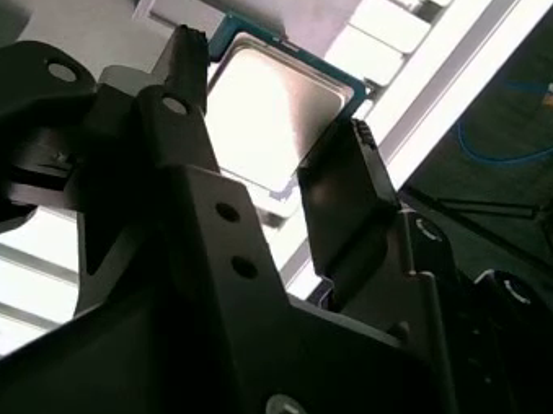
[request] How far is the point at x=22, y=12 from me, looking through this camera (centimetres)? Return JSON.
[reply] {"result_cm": 23.3}
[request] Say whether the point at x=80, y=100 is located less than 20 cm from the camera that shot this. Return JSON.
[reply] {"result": true}
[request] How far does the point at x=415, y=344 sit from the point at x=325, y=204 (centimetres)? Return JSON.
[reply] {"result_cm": 5.7}
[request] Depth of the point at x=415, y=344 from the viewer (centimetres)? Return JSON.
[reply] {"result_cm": 9.4}
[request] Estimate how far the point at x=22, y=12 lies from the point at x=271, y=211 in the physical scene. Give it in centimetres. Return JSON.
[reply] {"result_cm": 14.4}
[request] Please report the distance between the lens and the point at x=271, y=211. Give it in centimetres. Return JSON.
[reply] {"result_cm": 31.2}
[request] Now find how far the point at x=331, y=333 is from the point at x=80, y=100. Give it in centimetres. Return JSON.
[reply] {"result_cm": 5.4}
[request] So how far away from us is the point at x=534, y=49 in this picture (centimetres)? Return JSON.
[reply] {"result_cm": 122.4}
